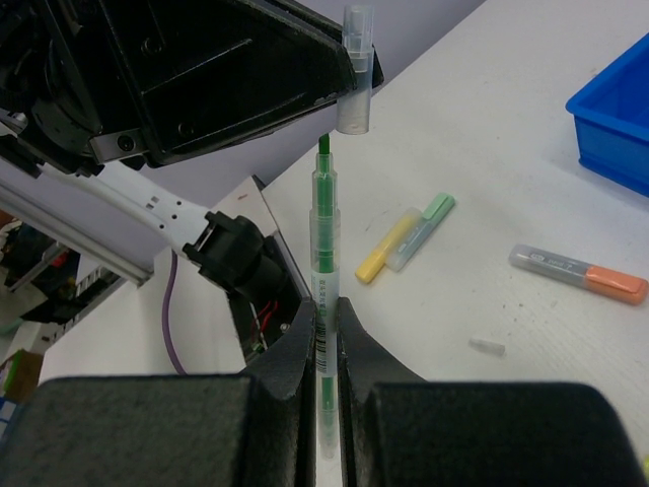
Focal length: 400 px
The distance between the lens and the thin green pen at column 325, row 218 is 129 mm.
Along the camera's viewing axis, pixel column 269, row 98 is 121 mm out.
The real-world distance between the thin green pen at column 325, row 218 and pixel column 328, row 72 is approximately 43 mm.
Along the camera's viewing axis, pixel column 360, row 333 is 104 mm out.
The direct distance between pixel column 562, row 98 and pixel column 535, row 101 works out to 31 mm.
